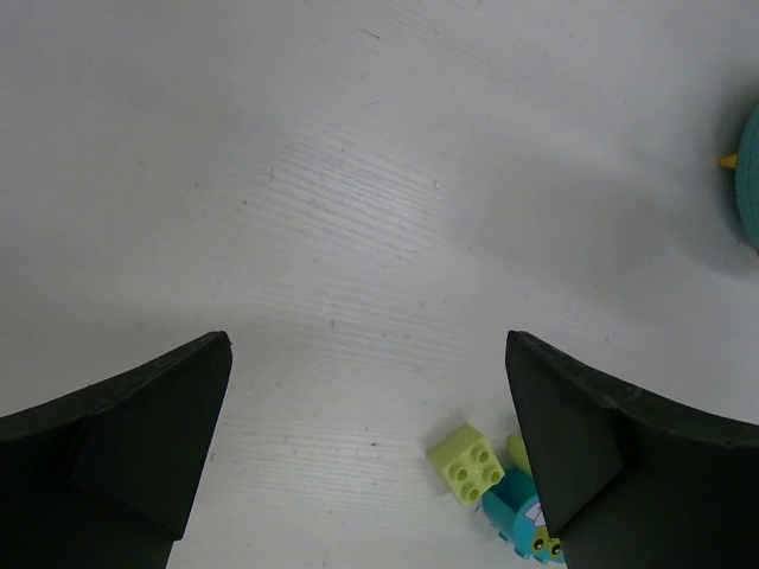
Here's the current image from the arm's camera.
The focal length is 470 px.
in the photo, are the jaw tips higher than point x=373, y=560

Yes

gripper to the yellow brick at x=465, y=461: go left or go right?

Right

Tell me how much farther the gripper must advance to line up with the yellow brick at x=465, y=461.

0.3 inches

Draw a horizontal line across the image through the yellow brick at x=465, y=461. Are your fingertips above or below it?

Above

